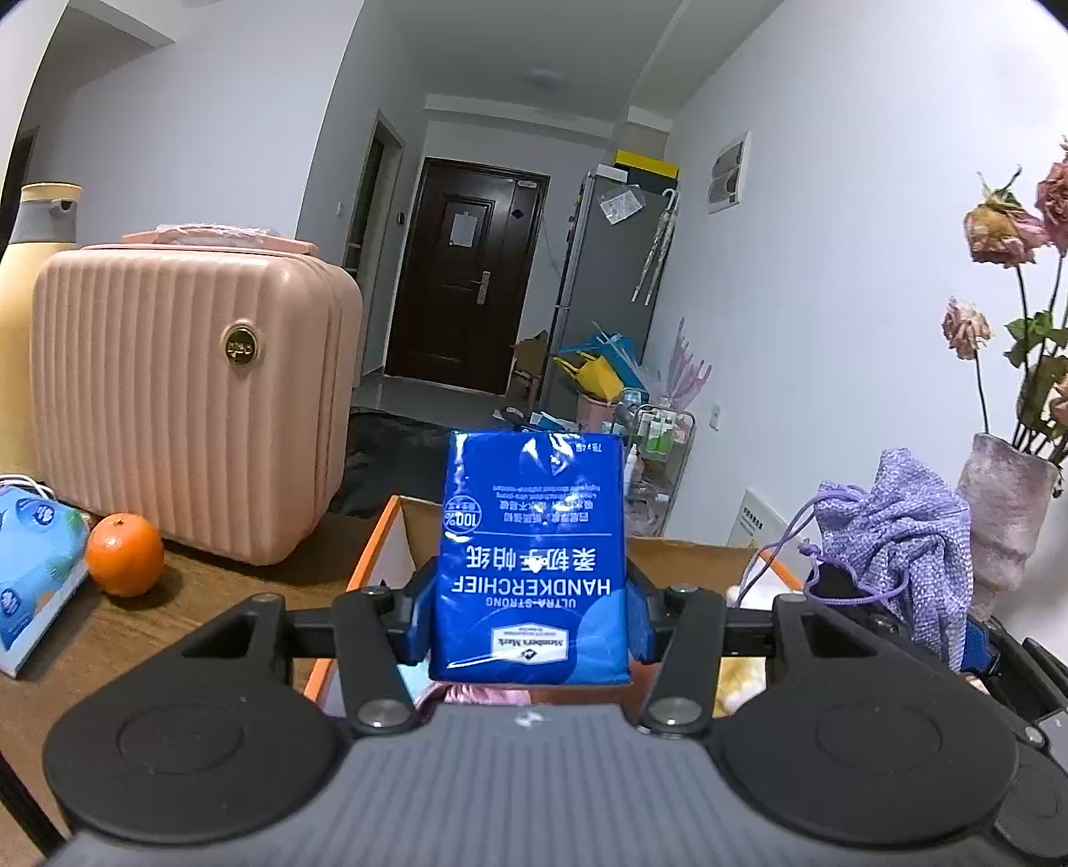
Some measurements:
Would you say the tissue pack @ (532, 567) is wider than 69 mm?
No
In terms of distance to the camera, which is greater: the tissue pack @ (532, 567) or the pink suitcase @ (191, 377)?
The pink suitcase
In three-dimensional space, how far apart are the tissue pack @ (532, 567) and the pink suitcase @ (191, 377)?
About 0.292 m
